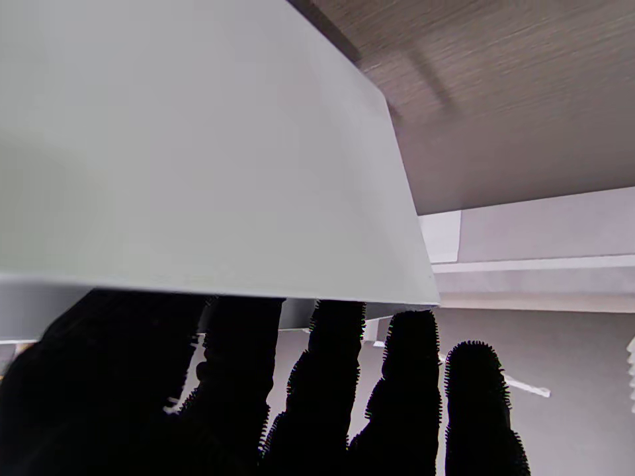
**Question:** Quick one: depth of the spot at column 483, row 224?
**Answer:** 376 mm

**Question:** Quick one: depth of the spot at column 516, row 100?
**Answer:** 198 mm

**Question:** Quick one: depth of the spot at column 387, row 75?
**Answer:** 180 mm

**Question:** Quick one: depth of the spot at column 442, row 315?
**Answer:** 365 mm

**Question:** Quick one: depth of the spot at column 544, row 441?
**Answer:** 283 mm

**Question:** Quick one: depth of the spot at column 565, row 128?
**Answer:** 224 mm

